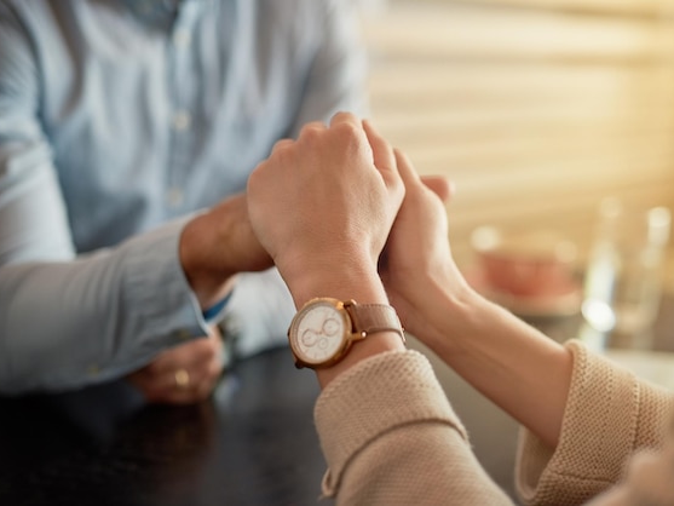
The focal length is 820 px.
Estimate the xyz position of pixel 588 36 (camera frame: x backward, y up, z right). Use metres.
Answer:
(-2.38, 0.63, 0.73)

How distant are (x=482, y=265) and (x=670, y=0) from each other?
68.6 inches

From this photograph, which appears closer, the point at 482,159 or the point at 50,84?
the point at 50,84

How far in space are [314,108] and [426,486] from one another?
84cm

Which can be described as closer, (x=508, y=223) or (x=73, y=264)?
(x=73, y=264)

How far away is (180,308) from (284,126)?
0.53m

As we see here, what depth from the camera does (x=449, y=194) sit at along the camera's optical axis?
79 centimetres

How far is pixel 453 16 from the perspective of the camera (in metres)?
1.89

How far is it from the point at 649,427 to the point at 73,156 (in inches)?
29.2

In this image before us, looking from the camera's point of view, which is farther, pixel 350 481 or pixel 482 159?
pixel 482 159

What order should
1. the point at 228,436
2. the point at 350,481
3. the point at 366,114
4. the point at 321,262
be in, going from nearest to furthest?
the point at 350,481, the point at 321,262, the point at 228,436, the point at 366,114

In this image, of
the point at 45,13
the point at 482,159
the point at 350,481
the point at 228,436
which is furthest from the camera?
the point at 482,159

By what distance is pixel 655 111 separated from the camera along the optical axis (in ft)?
9.02

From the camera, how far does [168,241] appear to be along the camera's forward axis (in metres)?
0.77

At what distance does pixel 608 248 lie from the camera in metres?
1.34

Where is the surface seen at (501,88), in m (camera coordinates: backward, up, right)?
(-2.13, 0.43, 0.43)

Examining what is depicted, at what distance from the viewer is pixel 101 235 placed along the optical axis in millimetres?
1101

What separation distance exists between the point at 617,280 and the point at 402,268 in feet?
2.37

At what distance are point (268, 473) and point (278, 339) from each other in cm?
36

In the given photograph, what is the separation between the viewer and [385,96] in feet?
5.87

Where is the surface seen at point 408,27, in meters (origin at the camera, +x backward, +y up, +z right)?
(-1.78, 0.49, 0.16)

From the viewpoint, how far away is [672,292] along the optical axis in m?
1.48

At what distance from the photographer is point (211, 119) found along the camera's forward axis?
114 centimetres
